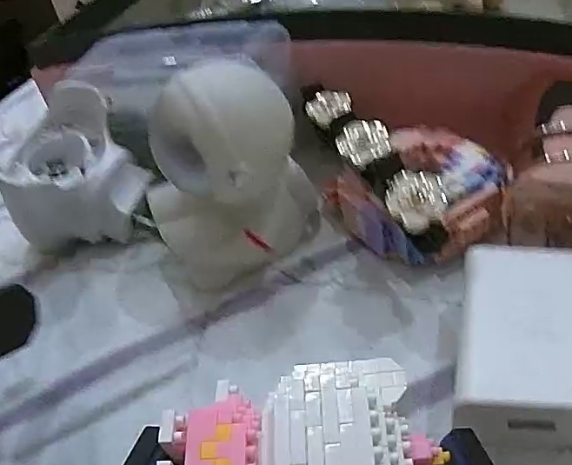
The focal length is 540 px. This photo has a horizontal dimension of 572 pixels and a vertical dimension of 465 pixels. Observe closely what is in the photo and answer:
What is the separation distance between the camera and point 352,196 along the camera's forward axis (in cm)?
17.1

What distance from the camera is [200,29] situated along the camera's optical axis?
0.642 feet

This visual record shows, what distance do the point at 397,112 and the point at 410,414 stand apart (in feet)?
0.388

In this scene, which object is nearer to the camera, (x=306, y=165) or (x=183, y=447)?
(x=183, y=447)

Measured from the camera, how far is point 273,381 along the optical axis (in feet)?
0.471

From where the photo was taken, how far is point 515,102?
17.8 cm

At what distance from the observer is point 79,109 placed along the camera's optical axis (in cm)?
19.7

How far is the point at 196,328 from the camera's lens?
0.534ft

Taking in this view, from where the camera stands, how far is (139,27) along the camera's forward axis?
8.25 inches

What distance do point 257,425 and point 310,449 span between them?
0.015 metres

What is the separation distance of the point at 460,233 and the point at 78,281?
0.440 ft

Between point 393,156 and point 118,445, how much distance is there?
0.113 m

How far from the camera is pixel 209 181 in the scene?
0.149m

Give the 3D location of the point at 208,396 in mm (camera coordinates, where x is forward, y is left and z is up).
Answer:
(143, 22, -45)

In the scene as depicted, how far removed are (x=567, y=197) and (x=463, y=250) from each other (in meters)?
0.039

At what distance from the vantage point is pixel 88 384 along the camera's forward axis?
153mm

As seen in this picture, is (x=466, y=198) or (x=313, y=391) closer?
(x=313, y=391)

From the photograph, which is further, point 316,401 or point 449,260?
point 449,260

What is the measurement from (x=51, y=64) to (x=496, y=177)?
209 millimetres

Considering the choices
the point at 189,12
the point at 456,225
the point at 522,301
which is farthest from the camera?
the point at 189,12

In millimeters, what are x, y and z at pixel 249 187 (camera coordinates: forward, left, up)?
(152, 10, 13)

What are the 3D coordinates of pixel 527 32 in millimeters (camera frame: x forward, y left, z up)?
(162, -81, 71)

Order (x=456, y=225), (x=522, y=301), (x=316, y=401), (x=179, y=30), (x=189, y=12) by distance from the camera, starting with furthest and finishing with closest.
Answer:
(x=189, y=12) > (x=179, y=30) > (x=456, y=225) > (x=522, y=301) > (x=316, y=401)
